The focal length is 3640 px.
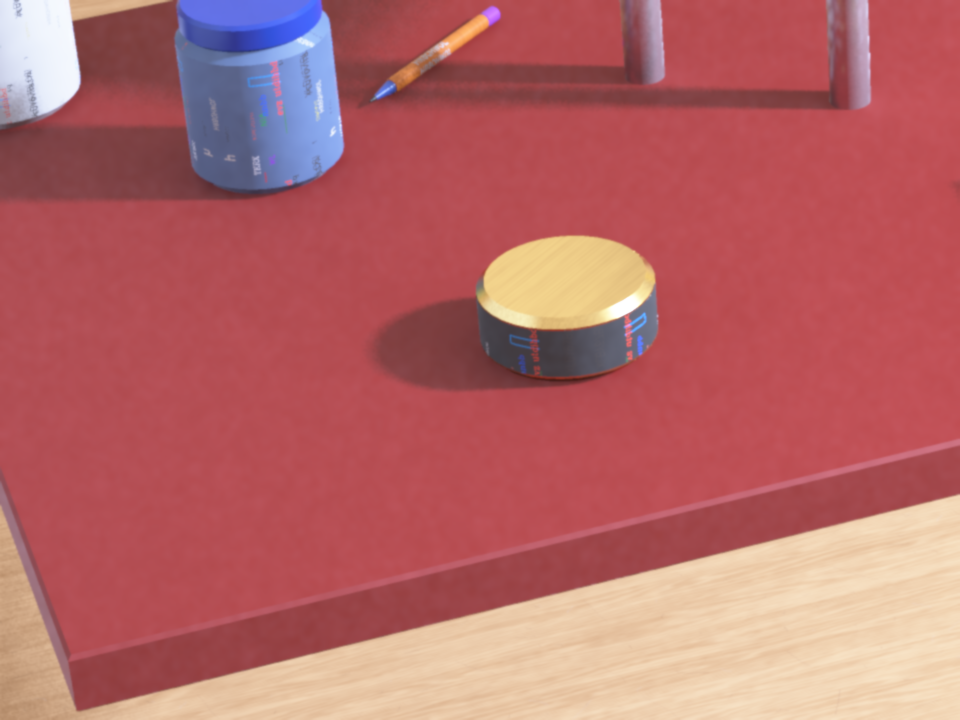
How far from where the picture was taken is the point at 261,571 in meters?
1.592

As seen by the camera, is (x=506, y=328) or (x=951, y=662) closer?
(x=506, y=328)

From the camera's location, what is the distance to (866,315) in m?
1.736

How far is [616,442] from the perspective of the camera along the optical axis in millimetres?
1658

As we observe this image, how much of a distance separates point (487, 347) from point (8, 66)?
0.380m

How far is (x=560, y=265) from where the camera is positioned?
173.1cm

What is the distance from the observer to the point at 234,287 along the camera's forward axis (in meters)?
1.810

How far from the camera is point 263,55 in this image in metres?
1.848

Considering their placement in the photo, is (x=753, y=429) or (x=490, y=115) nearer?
(x=753, y=429)

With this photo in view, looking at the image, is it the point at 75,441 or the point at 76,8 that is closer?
the point at 75,441

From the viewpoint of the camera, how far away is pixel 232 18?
184.9 cm

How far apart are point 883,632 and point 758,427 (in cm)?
101.7

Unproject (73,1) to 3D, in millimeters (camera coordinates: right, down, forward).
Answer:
(-412, -364, 3695)

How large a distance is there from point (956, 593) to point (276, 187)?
95.6 cm

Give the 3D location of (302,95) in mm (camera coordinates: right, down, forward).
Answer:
(-91, -135, 1865)

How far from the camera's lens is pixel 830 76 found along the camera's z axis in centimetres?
191.6

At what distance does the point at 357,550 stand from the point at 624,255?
0.225m
